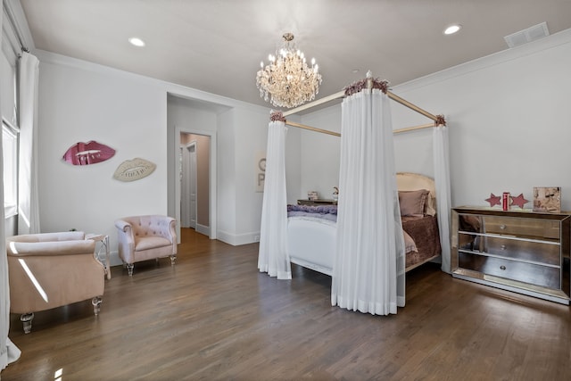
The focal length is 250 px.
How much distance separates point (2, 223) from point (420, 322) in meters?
3.40

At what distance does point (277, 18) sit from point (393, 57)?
6.24ft

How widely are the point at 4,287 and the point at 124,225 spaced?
1.95m

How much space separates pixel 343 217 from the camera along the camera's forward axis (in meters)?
2.68

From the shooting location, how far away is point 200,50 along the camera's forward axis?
3.45m

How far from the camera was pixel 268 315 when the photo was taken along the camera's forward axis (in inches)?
98.3

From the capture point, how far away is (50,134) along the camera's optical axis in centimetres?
363

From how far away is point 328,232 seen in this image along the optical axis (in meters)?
3.06

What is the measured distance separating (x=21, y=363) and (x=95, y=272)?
0.78 meters

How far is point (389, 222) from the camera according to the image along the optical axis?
2498 millimetres

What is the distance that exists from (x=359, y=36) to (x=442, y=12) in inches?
34.5

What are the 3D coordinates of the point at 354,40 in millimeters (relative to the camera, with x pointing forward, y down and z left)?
(3209, -1902, -877)

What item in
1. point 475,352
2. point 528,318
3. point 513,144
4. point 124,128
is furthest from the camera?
point 124,128

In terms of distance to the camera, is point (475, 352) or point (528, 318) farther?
point (528, 318)

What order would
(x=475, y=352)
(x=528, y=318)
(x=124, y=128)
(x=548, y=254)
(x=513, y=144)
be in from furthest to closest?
(x=124, y=128) > (x=513, y=144) > (x=548, y=254) > (x=528, y=318) > (x=475, y=352)

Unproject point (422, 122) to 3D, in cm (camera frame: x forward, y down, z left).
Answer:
(446, -119, -241)

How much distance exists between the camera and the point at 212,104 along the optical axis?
541cm

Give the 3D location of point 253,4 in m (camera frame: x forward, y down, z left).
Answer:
(2.55, -1.87, 0.32)

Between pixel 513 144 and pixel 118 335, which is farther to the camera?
pixel 513 144

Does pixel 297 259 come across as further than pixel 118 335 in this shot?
Yes

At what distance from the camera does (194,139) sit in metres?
7.45

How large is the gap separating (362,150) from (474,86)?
2.71m

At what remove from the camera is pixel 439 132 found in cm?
379
